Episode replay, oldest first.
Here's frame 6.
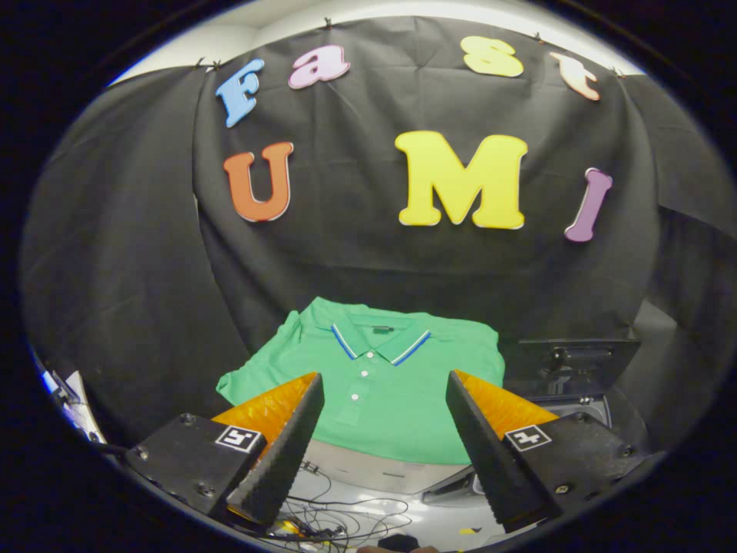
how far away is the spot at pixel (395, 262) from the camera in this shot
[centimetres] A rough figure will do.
82 centimetres
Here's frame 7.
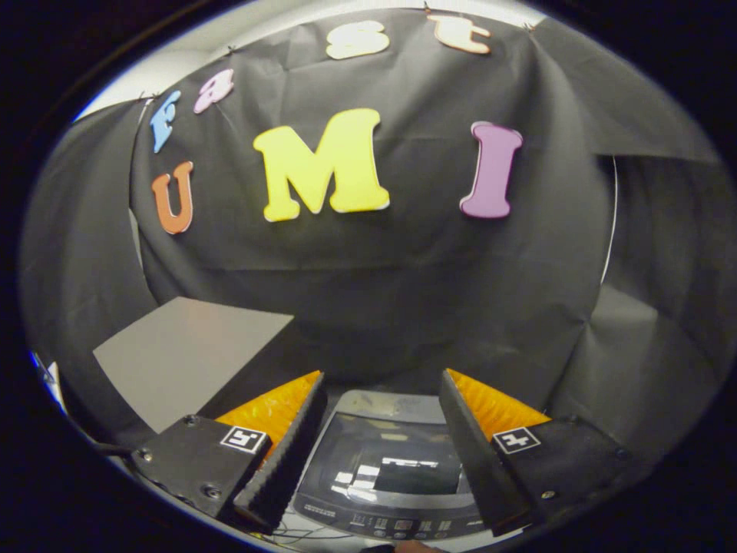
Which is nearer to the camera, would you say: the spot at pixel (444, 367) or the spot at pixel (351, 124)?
the spot at pixel (351, 124)
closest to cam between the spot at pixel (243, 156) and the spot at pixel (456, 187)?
the spot at pixel (456, 187)
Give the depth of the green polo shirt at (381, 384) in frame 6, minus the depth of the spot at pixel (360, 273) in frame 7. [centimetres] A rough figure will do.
-37 centimetres
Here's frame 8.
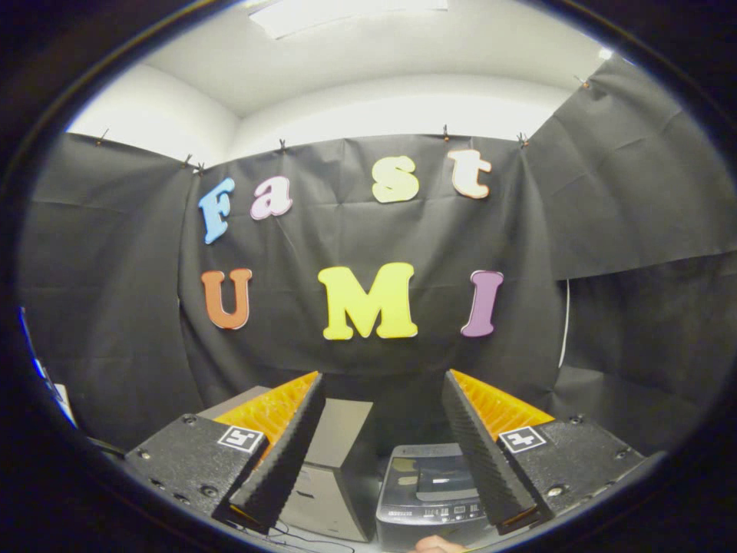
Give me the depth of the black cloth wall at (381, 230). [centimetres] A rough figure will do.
91 centimetres
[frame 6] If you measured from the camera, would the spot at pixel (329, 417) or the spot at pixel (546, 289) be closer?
the spot at pixel (329, 417)
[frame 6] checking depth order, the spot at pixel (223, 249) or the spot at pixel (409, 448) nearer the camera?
the spot at pixel (409, 448)
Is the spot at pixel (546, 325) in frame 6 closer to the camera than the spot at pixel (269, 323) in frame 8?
yes
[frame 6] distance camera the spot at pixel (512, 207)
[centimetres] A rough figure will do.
61 centimetres
